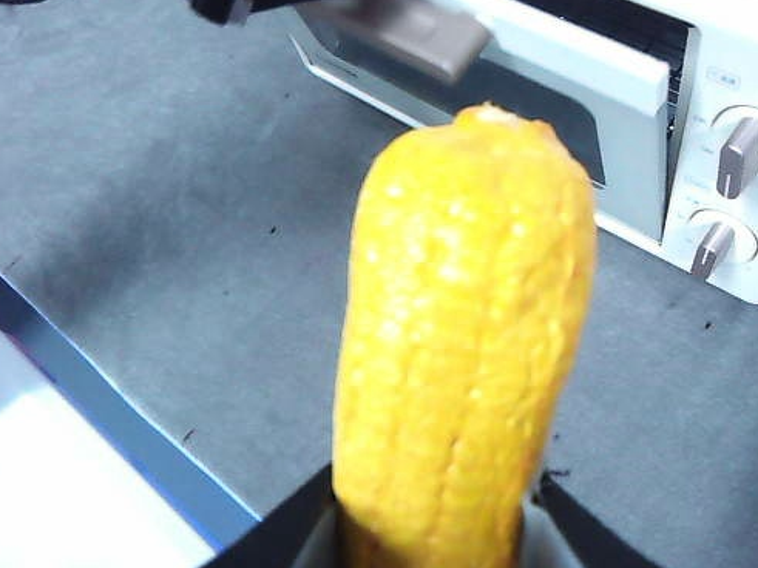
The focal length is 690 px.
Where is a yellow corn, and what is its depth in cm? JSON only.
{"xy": [459, 366], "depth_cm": 9.8}
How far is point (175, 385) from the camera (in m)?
0.47
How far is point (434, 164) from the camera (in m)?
0.10
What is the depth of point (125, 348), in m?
0.49
